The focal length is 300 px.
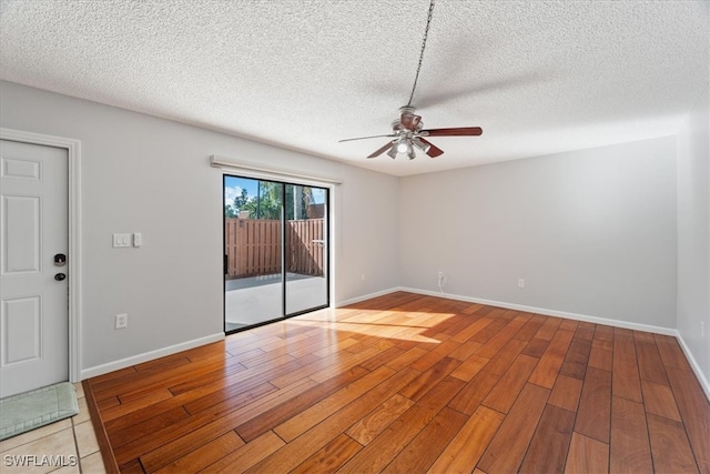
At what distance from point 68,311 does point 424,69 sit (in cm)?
339

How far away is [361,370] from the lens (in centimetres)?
266

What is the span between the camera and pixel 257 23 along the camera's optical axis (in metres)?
1.63

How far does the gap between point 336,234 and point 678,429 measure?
3.90 m

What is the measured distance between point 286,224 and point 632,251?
4432mm

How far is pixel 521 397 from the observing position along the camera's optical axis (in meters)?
2.23

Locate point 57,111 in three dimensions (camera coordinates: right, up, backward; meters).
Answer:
(-2.39, 1.01, -2.41)

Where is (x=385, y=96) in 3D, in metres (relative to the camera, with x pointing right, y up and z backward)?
(0.25, 1.17, -2.48)

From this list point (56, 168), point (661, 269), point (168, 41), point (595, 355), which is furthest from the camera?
point (661, 269)

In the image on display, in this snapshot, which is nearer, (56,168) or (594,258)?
(56,168)

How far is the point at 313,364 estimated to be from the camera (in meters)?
2.77

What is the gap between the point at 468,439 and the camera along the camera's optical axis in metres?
1.80

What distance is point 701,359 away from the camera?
2457 mm

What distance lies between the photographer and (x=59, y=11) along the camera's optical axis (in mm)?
1526

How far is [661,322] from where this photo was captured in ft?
11.6

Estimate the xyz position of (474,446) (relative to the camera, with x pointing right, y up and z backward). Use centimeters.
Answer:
(69, -122, -174)

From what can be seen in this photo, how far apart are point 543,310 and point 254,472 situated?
4290 millimetres

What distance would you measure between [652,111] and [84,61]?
4.62 m

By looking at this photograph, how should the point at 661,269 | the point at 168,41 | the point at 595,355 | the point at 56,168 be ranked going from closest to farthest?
1. the point at 168,41
2. the point at 56,168
3. the point at 595,355
4. the point at 661,269

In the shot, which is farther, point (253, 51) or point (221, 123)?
point (221, 123)

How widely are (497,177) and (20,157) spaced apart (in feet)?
17.7

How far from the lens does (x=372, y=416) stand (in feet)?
6.60
